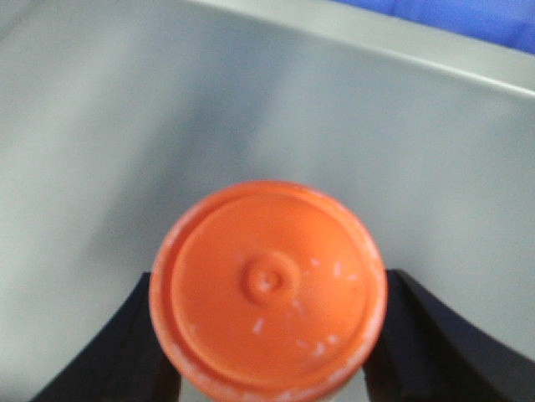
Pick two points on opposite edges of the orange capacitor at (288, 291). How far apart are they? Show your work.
Physical span ≈ 4.6 cm
Edge pixels: (150, 291), (386, 291)
Span in the image = 386 − 150 = 236 px
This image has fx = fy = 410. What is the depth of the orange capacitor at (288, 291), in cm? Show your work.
Depth = focal length × physical span ÷ span in the image = 410 × 4.6 ÷ 236 = 8.0 cm
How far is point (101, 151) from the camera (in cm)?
22.0
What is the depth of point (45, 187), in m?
0.210
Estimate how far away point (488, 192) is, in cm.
20.9
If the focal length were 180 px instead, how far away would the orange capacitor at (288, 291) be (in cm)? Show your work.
Depth = focal length × physical span ÷ span in the image = 180 × 4.6 ÷ 236 = 3.5 cm
